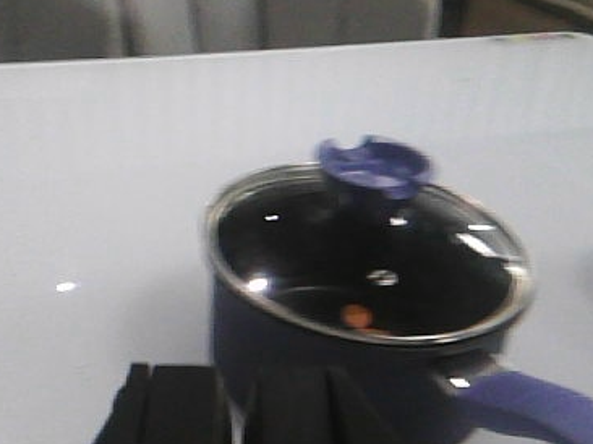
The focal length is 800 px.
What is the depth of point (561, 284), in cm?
57.4
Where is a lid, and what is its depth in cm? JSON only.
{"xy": [439, 273], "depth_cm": 45.6}
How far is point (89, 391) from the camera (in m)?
0.444
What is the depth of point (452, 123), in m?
0.815
